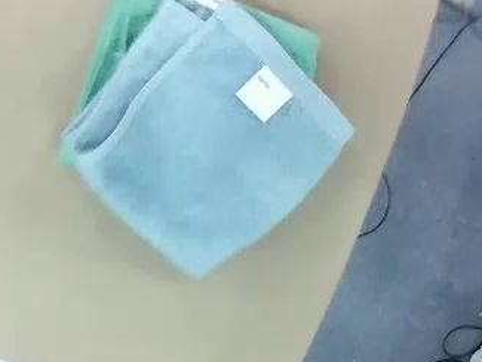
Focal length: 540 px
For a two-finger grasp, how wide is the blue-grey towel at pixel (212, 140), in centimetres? Around 18.0 centimetres, I'd say.
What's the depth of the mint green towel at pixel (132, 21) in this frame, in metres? The depth is 0.400 metres.
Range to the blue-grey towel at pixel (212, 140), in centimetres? The depth is 41.7 centimetres.
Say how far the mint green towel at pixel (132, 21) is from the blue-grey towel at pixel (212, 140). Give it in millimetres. Somewhere around 115 millimetres.
